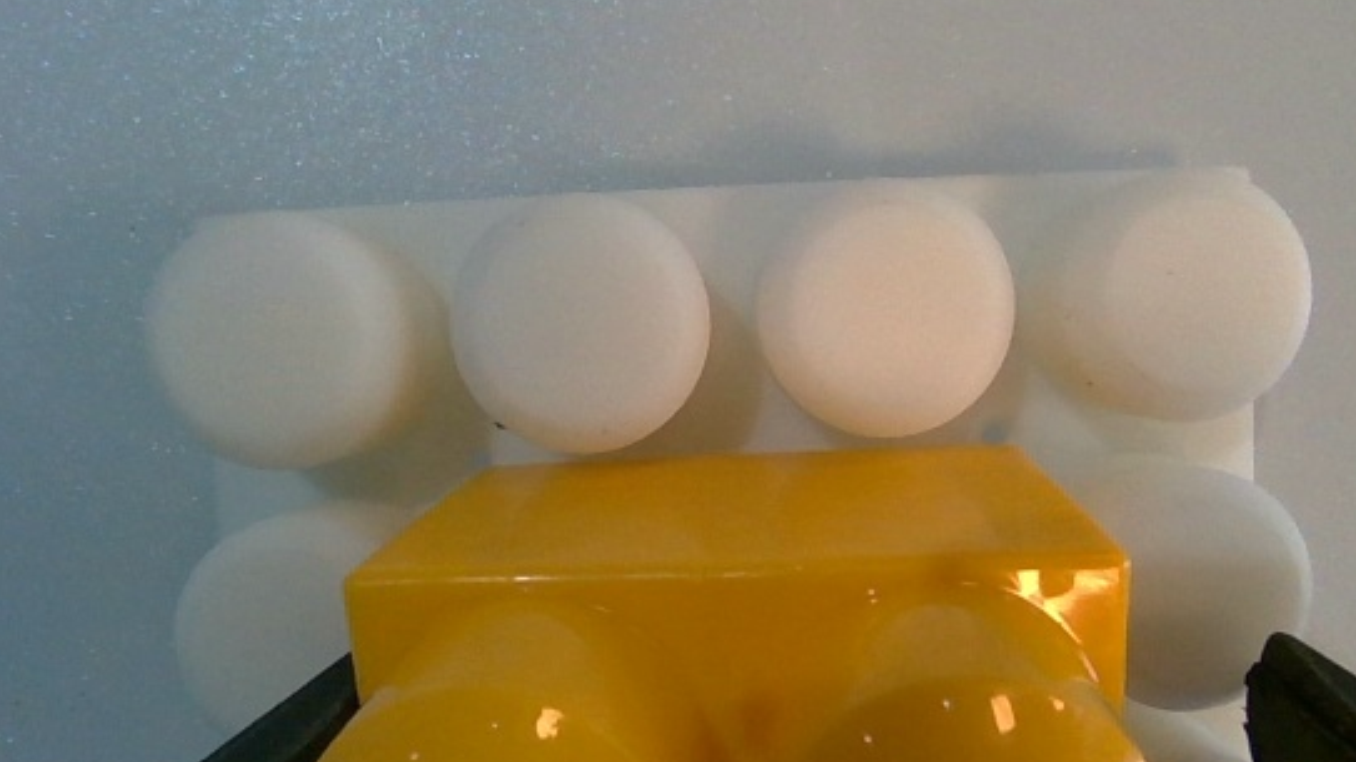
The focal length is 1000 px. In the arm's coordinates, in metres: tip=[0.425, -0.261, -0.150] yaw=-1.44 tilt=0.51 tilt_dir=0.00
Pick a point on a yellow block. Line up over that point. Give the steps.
Yellow block: at (732, 668)
Going straight down, the gripper lands at: (830, 662)
Offset right in the image ~ -0.012 m
Offset up in the image ~ 0.006 m
Image right, in the arm's axes = (cos(yaw), sin(yaw)) = (cos(-1.44), sin(-1.44)) = (0.130, -0.991)
Image up, in the arm's axes = (-sin(yaw), cos(yaw)) = (0.991, 0.130)
Move = offset right * image right + offset up * image up = -0.012 * (0.130, -0.991) + 0.006 * (0.991, 0.130) = (0.004, 0.013) m
Target = tip + move = (0.425, -0.261) + (0.004, 0.013) = (0.429, -0.248) m
Length of the move = sqrt(0.004**2 + 0.013**2) = 0.014 m
Already lined up (within 0.02 m)? 0.014 < 0.02, so yes
